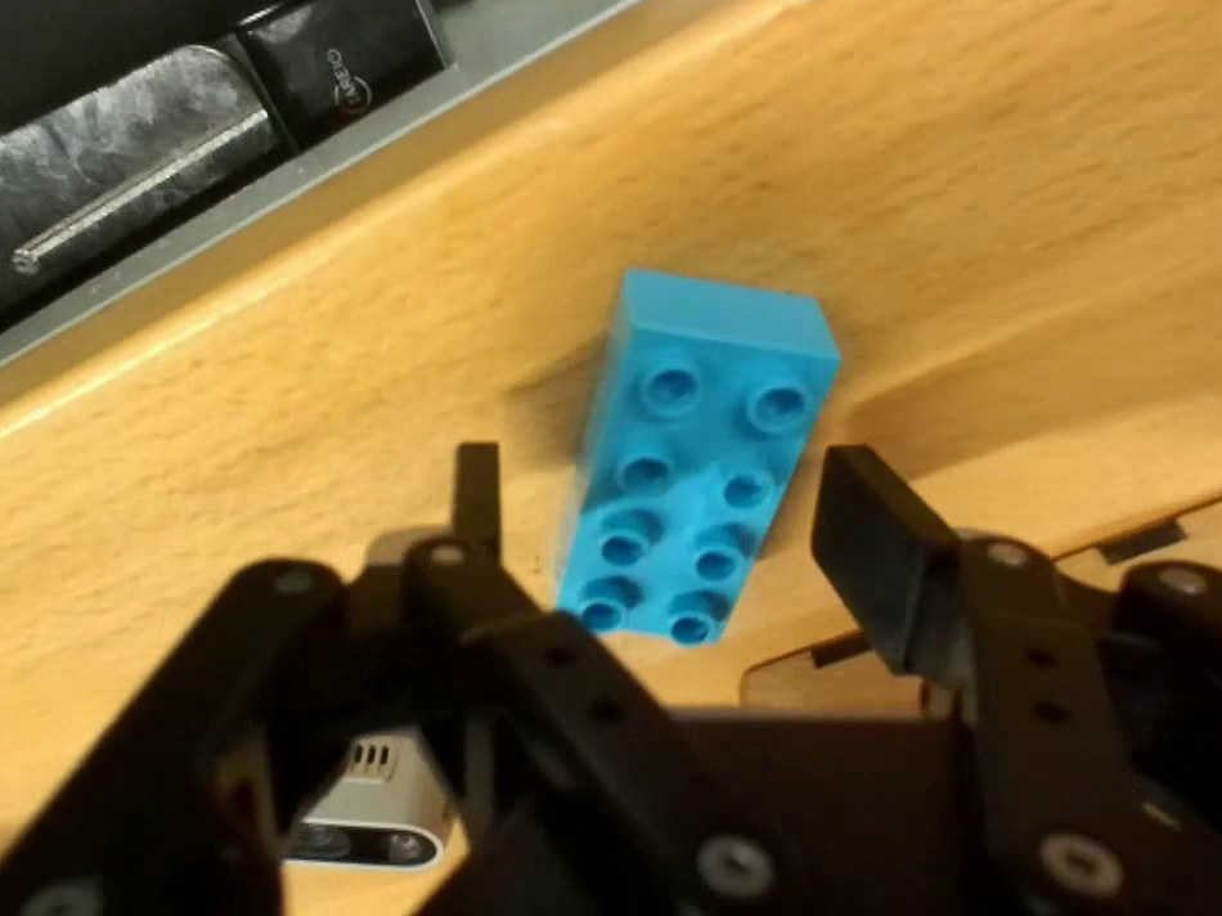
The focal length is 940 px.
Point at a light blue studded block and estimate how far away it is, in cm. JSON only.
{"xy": [700, 467], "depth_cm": 15.9}
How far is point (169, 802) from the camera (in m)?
0.081
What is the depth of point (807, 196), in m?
0.150
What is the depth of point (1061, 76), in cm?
13.8
